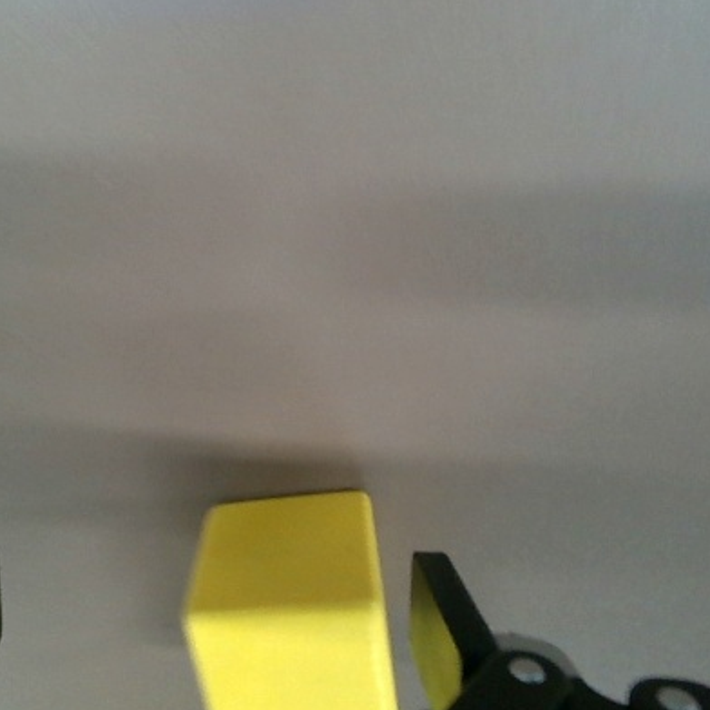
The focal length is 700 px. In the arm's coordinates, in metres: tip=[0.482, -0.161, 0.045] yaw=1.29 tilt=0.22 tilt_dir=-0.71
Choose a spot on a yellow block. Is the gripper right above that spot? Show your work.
Yellow block: at (292, 616)
Going straight down, the gripper lands at: (236, 458)
Error right in the image: about 0.019 m
Error up in the image: about -0.016 m
Image right, in the arm's axes = (cos(yaw), sin(yaw)) = (cos(1.29), sin(1.29)) = (0.277, 0.961)
Image up, in the arm's axes = (-sin(yaw), cos(yaw)) = (-0.961, 0.277)
Move = error right * image right + error up * image up = 0.019 * (0.277, 0.961) + (-0.016) * (-0.961, 0.277) = (0.021, 0.014) m
New position = tip + move = (0.482, -0.161) + (0.021, 0.014) = (0.503, -0.147) m
Distance to move = sqrt(0.021^2 + 0.014^2) = 0.025 m
Lined up (within 0.02 m)? 0.025 >= 0.02, so no
